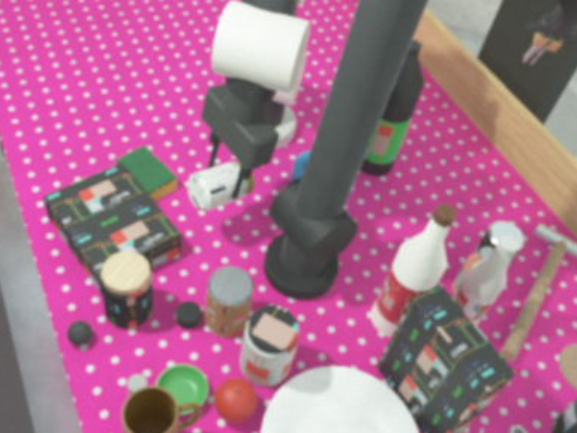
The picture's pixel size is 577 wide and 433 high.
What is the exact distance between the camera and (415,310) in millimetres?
944

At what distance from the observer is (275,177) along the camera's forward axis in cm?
134.8

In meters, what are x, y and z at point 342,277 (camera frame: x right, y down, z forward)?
(0.100, 0.114, 1.213)

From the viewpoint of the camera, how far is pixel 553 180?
4.511ft

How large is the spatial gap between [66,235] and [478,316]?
72.9cm

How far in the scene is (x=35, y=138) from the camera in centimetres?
132.1

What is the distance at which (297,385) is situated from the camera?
1.047m

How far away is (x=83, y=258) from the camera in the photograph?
111.0 centimetres

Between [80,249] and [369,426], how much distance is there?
0.555 meters

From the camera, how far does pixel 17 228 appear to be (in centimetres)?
222.1

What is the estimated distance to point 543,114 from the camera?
6.627 ft

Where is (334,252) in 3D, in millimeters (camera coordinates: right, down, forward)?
(78, 60, 1101)

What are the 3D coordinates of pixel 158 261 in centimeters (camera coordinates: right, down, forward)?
(-23.2, 8.0, 116.1)

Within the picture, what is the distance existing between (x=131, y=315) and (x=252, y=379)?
0.220 meters

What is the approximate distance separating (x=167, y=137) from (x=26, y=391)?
0.973 m

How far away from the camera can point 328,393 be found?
1.058 meters
